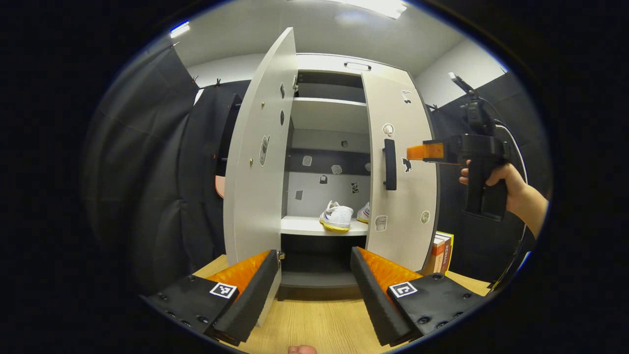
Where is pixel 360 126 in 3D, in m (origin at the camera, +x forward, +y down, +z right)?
(0.583, -0.245, 0.191)

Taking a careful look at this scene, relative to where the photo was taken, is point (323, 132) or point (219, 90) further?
point (219, 90)

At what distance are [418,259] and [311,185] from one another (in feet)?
1.730

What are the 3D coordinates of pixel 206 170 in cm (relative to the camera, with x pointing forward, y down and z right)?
(81.3, -6.5, -66.4)

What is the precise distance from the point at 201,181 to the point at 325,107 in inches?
33.59

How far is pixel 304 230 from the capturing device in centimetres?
37.6

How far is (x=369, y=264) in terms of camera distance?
109mm

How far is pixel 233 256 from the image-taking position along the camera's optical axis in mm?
136

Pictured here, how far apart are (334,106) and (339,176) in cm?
32.1

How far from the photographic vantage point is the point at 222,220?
829mm

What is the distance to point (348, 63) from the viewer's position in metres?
0.472

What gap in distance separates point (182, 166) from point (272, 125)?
33.13 inches

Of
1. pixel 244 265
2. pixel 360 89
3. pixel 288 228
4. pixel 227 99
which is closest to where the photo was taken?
pixel 244 265

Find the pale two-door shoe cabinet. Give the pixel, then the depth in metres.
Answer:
[329,115], 0.521 metres

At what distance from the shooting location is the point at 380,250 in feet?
1.261

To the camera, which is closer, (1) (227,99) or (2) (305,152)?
(2) (305,152)

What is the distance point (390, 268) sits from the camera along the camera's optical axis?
9.5cm

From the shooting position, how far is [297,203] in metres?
0.636
